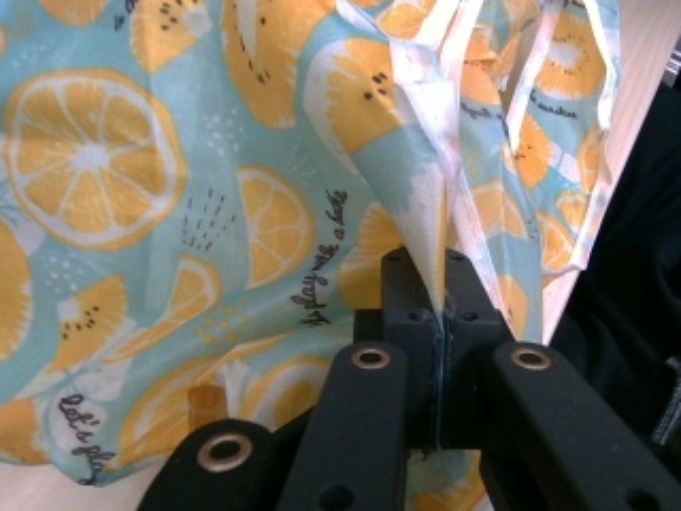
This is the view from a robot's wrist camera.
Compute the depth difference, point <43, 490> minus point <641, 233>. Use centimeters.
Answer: -12.2
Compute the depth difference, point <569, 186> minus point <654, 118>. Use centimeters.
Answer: -13.5
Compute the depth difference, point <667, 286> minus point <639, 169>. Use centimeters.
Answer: -5.2
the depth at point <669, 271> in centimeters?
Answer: 27.0
